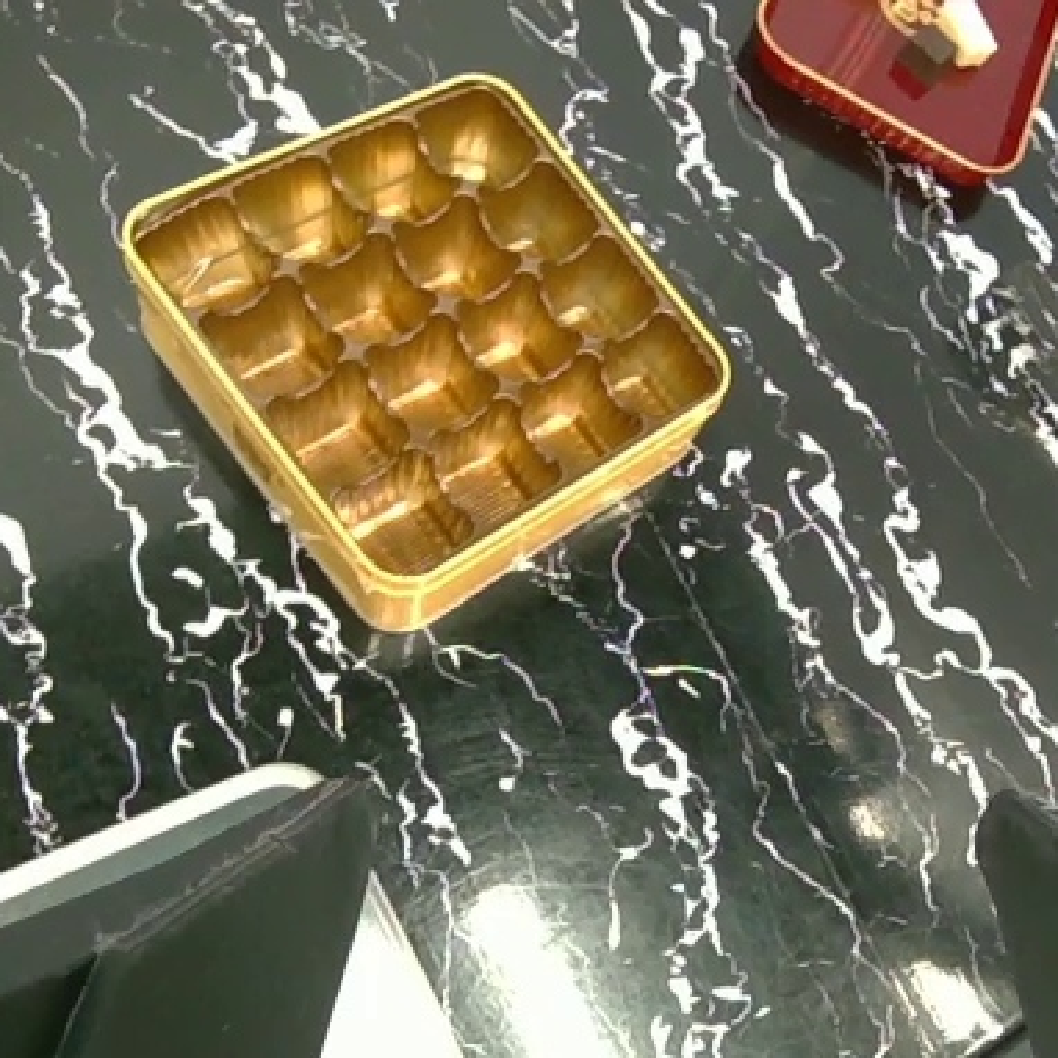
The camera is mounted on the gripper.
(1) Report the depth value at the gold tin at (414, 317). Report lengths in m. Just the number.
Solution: 0.446
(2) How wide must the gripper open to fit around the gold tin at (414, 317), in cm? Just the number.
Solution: 18.9
